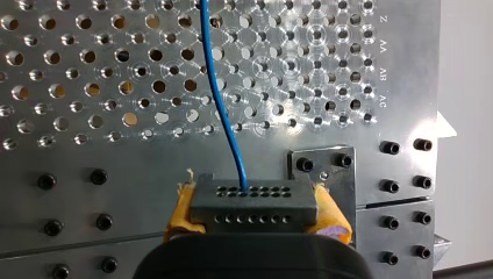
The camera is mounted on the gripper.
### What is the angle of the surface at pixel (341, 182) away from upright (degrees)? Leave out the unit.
87

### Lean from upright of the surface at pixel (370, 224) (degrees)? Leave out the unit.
90

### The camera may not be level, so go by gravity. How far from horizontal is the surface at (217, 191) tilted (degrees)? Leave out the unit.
73

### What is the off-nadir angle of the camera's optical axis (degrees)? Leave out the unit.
15

